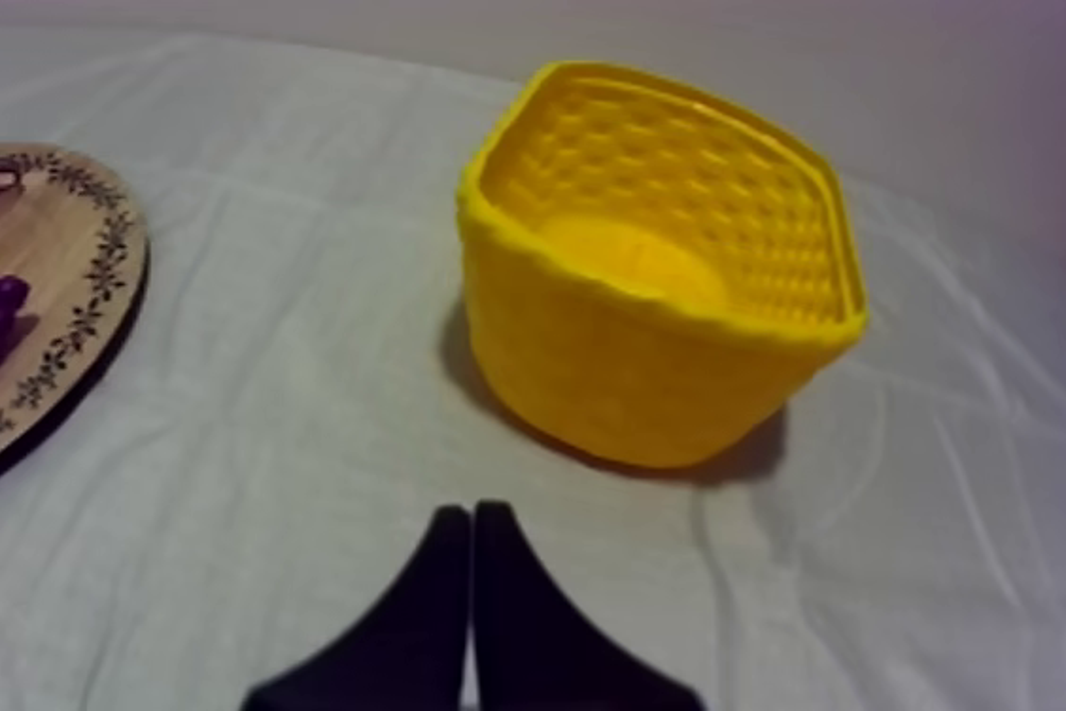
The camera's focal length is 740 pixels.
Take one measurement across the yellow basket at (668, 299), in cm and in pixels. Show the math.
Actual span ≈ 16.1 cm
Opposite edges: (463, 180), (826, 362)
Apparent span = √((826 − 463)² + (362 − 180)²) = 406 px
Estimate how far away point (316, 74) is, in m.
0.572
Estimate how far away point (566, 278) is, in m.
0.264
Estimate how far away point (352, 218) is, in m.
0.438
